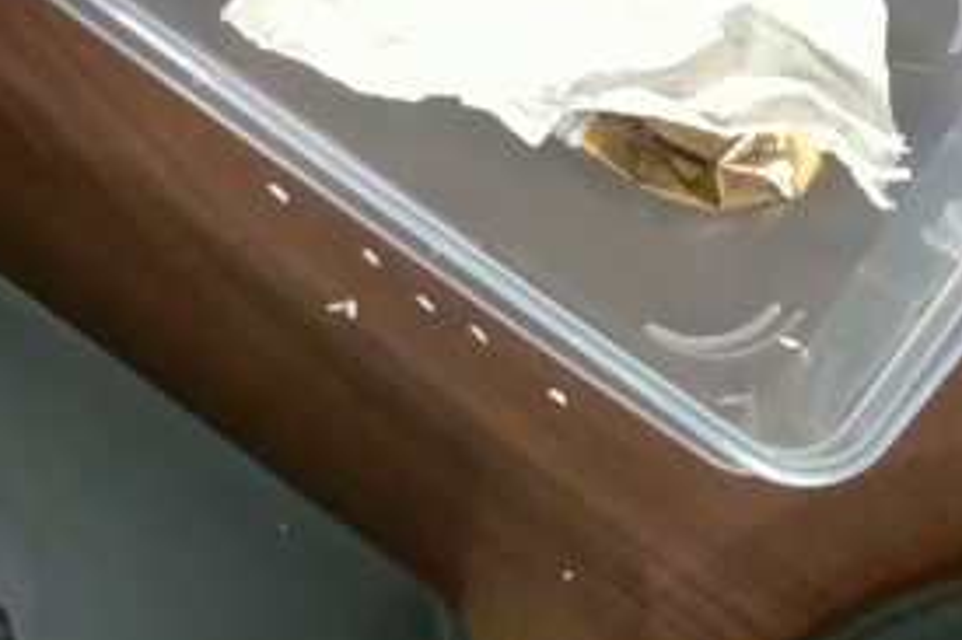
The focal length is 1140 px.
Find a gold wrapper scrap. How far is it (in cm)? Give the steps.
Location: (718, 173)
Endpoints: (584, 153), (813, 181)
Size in pixels = sqrt((813 - 584)**2 + (181 - 153)**2) = 231 px
Real size ~ 6.1 cm
Distance from the camera = focal length * real size / size in pixels = 1140 * 6.1 / 231 = 30.1 cm
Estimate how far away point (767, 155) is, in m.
0.299
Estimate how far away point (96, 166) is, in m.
0.331
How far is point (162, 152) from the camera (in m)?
0.332
